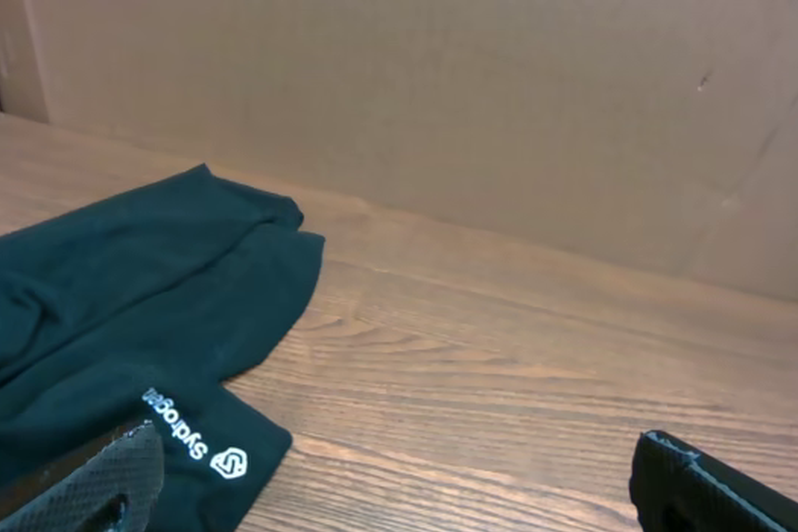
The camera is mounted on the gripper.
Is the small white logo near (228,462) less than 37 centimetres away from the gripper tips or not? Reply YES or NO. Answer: YES
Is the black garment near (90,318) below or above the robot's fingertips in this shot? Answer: above
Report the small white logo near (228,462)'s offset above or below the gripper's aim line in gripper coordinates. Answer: down by 12.7 centimetres
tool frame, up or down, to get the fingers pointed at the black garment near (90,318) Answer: down
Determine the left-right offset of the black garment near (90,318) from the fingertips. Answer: left by 20.2 centimetres
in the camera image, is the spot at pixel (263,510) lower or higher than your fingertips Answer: lower
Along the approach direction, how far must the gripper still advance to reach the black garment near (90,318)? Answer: 20.2 centimetres
